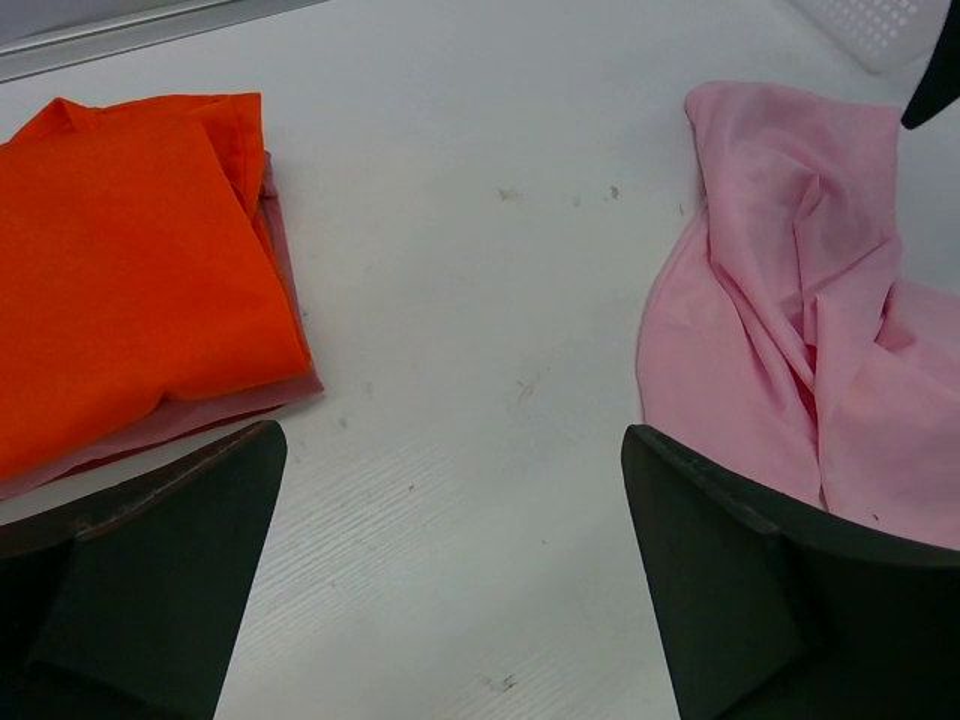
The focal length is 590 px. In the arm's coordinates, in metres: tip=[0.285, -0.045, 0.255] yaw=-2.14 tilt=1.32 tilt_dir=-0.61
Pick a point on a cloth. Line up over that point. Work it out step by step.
Cloth: pixel (147, 299)
Spot straight below the gripper: (408, 557)
Offset right in the picture ≈ -0.150 m
Offset up in the picture ≈ 0.118 m
Picture right, in the arm's axes = (cos(yaw), sin(yaw)) = (cos(-2.14), sin(-2.14)) = (-0.539, -0.842)
Picture up, in the arm's axes = (-sin(yaw), cos(yaw)) = (0.842, -0.539)
Move = offset right × picture right + offset up × picture up = -0.150 × (-0.539, -0.842) + 0.118 × (0.842, -0.539) = (0.180, 0.063) m
New position = tip + move = (0.285, -0.045) + (0.180, 0.063) = (0.465, 0.018) m
Distance to move = √(0.180² + 0.063²) = 0.191 m
Lined up already (within 0.02 m)? 0.191 ≥ 0.02, so no
